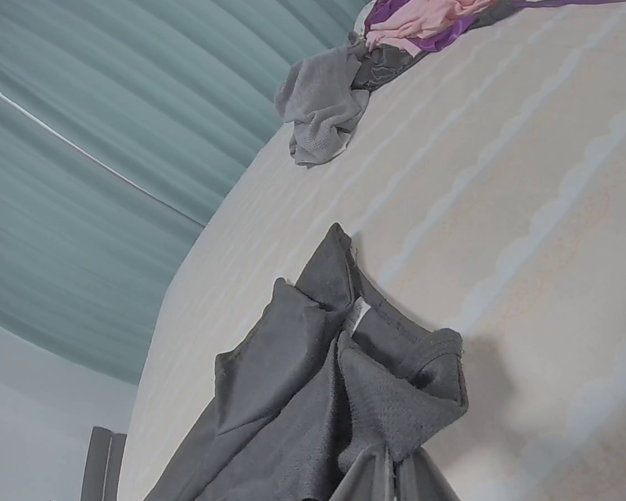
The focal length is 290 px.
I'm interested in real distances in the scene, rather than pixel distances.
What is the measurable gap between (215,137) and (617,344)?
5.839 ft

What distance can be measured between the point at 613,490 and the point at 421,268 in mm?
154

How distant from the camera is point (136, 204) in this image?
168.3cm

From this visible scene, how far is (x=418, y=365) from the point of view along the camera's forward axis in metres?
0.121

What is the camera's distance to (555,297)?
9.7 centimetres

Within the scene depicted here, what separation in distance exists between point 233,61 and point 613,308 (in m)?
1.759

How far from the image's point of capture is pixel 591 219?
0.324 feet

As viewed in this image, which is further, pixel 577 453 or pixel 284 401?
pixel 284 401

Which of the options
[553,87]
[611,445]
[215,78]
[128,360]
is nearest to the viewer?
[611,445]

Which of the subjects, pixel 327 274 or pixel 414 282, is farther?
pixel 327 274

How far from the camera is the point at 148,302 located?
6.646ft

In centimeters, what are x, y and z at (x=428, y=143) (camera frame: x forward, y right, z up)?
(25.1, 10.2, 10.3)

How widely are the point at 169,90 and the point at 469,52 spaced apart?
1.580m

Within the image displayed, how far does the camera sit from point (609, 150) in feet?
0.343

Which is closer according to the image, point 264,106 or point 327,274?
point 327,274

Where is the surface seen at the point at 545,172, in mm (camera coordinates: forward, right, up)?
(134, 132, 52)

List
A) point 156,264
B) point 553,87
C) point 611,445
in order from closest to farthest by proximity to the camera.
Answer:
1. point 611,445
2. point 553,87
3. point 156,264

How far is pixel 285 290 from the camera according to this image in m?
0.279

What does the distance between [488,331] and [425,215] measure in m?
0.106

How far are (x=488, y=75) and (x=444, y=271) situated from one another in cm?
23.0

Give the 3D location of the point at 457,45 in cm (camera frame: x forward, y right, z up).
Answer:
(34.5, 18.6, 30.6)

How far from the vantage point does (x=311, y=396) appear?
172 mm

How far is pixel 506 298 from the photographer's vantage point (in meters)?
0.117
